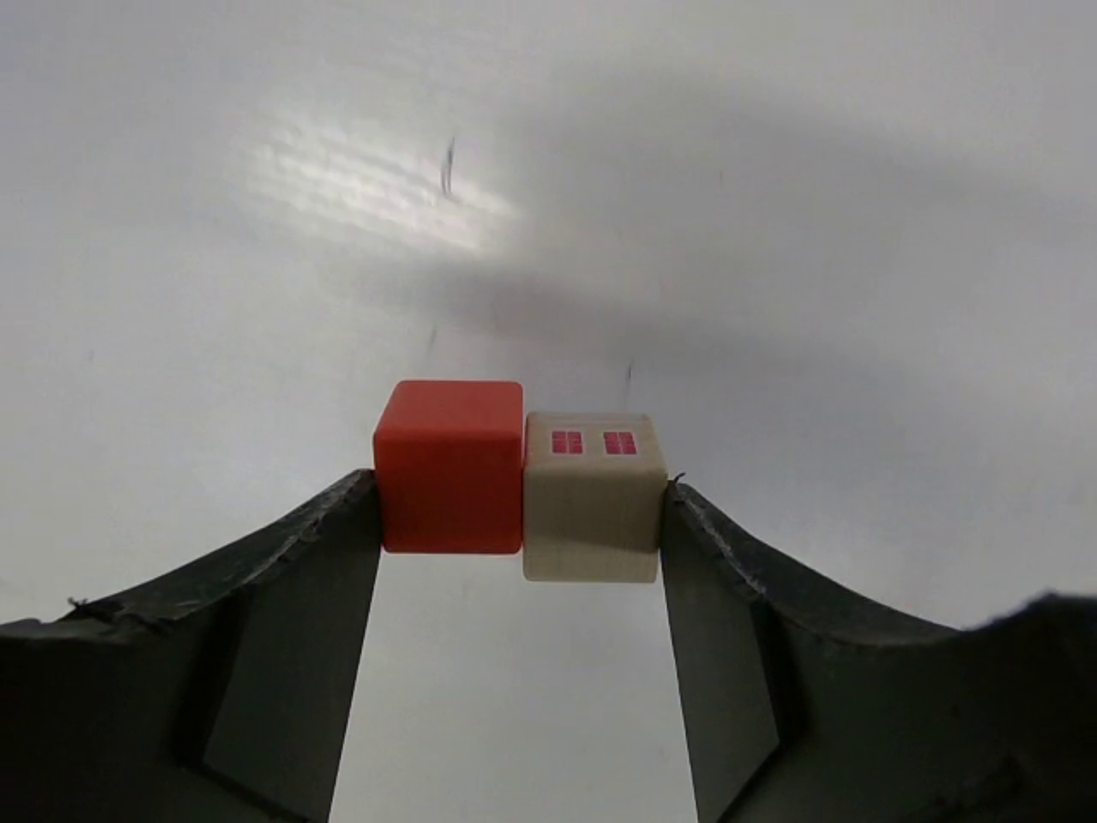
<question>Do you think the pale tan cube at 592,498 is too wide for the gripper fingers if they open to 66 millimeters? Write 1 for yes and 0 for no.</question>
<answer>0</answer>
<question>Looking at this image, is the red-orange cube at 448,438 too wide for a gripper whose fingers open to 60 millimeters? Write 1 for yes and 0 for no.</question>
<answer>0</answer>
